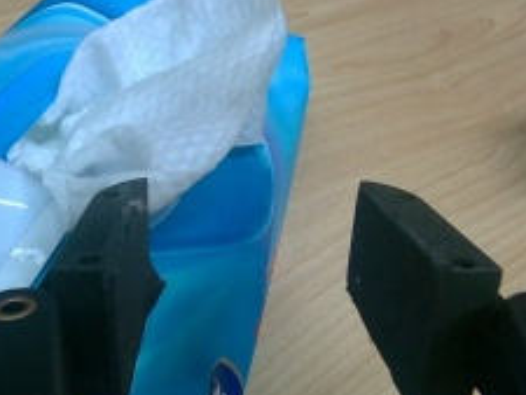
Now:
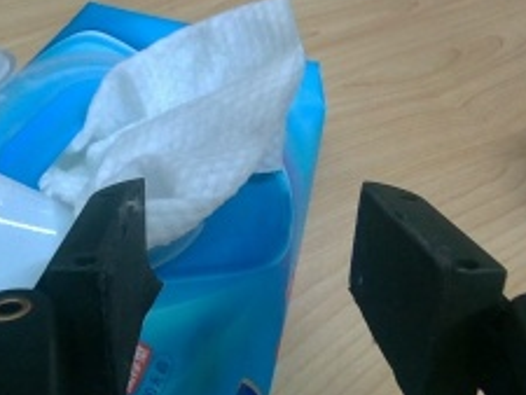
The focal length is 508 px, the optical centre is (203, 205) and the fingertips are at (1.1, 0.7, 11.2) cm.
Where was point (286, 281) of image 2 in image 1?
[267, 259]
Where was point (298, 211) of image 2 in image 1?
[279, 187]
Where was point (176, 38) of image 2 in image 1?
[152, 6]
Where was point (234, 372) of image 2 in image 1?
[213, 352]
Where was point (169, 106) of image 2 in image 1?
[145, 75]
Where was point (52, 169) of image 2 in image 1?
[22, 141]
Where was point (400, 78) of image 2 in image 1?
[389, 59]
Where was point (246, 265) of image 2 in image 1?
[224, 241]
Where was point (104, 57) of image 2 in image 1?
[80, 28]
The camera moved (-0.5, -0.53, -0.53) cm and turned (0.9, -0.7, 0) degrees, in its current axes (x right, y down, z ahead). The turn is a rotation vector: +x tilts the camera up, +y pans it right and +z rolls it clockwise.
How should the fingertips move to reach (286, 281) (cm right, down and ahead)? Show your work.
Match in image 1: (267, 259)
Lens distortion: small
Without the rotation = (267, 259) rotated by (-0.9, 0.7, 0) degrees = (273, 267)
Shift in y = 267 - 281 = -14 px
Pixels from centre = 267 - 205 = 62 px
Depth = (focal length × move down - pixels from centre × move ahead) / shift = (508 × (-0.53) - 62 × (-0.53)) / (-14) = (-269.24 - (-32.86)) / (-14) = -236.38 / (-14) = 16.9 cm
Right of the camera = (x - centre x) × depth / focal length = (286 - 203) × 16.9 / 508 = 2.8 cm
Down from the camera = (y - centre y) × depth / focal length = (281 - 205) × 16.9 / 508 = 2.5 cm
Offset = (right, down, depth) - fingertips = (2.8, 2.5, 16.9) - (1.1, 0.7, 11.2) = (1.7, 1.8, 5.7) cm
Between the fingers? no
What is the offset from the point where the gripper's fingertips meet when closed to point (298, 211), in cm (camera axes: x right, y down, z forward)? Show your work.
Match in image 1: (279, 187)
Lens distortion: small
Without the rotation = (279, 187) rotated by (-0.9, 0.7, 0) degrees = (285, 195)
Shift in y = 195 - 211 = -16 px
Pixels from centre = 195 - 205 = -10 px
Depth = (focal length × move down - pixels from centre × move ahead) / shift = (508 × (-0.53) - (-10) × (-0.53)) / (-16) = (-269.24 - 5.3) / (-16) = -274.54 / (-16) = 17.2 cm
Right of the camera = (x - centre x) × depth / focal length = (298 - 203) × 17.2 / 508 = 3.2 cm
Down from the camera = (y - centre y) × depth / focal length = (211 - 205) × 17.2 / 508 = 0.2 cm
Offset = (right, down, depth) - fingertips = (3.2, 0.2, 17.2) - (1.1, 0.7, 11.2) = (2.1, -0.5, 6.0) cm
Between the fingers? no
